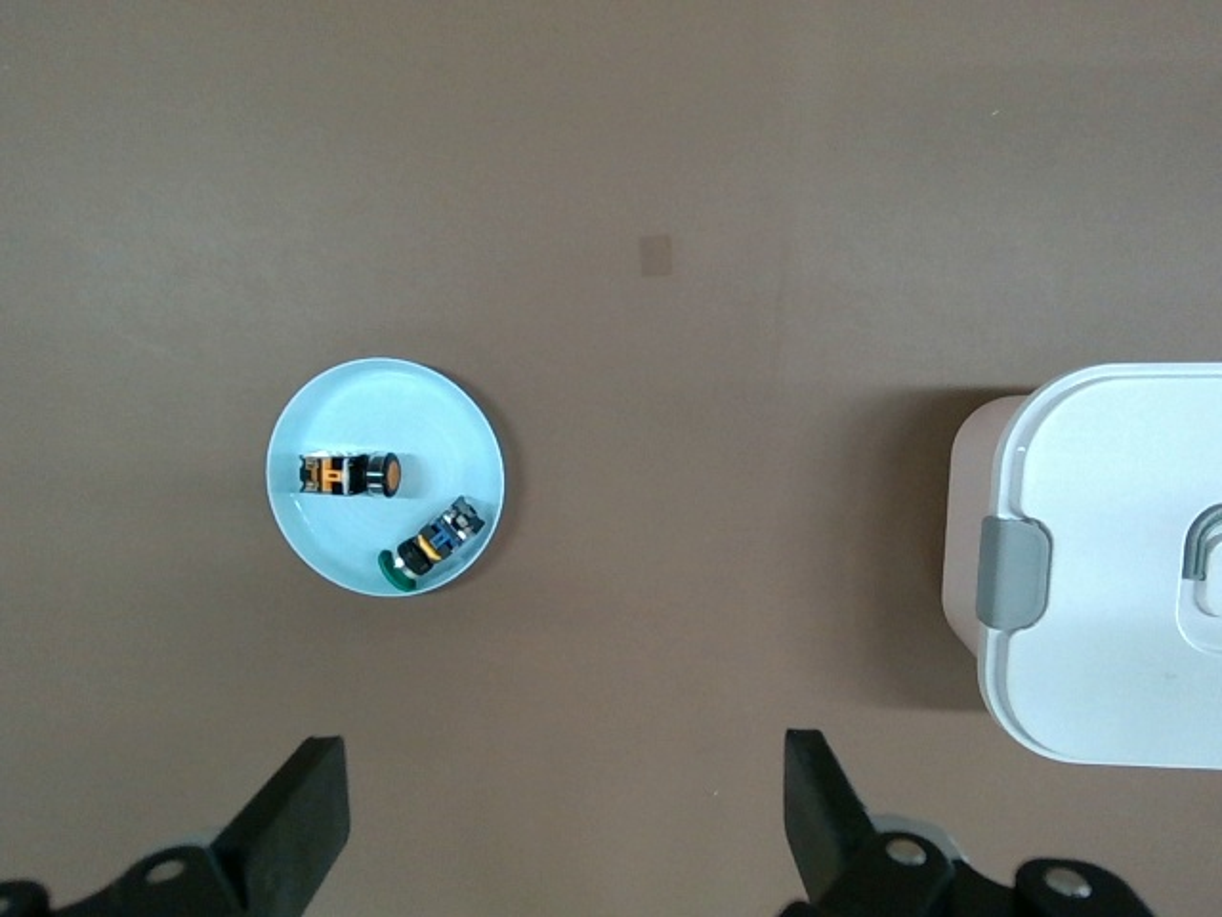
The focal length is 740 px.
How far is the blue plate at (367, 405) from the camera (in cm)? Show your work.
Actual span ≈ 18.5 cm
Opposite edges: (266, 478), (503, 478)
Apparent span = 503 - 266 = 237 px
Depth = focal length * actual span / apparent span = 740 * 18.5 / 237 = 57.8 cm
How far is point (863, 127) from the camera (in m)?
0.536
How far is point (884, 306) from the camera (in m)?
0.552
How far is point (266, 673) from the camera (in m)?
0.611
